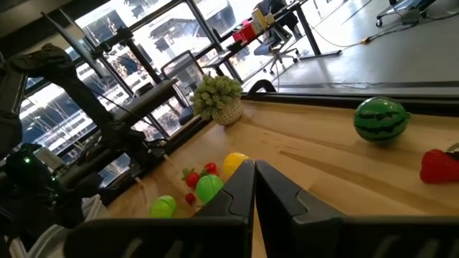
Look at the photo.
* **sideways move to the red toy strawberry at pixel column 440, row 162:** 19.1 centimetres right
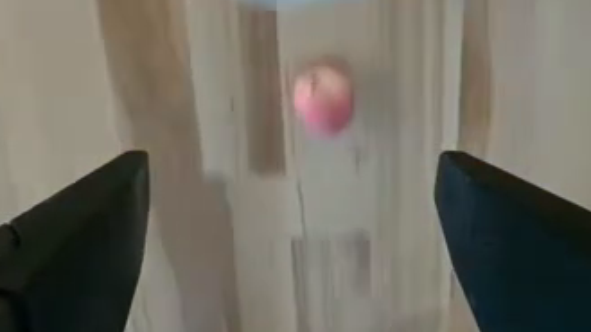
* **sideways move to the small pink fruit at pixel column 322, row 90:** 2.2 centimetres right
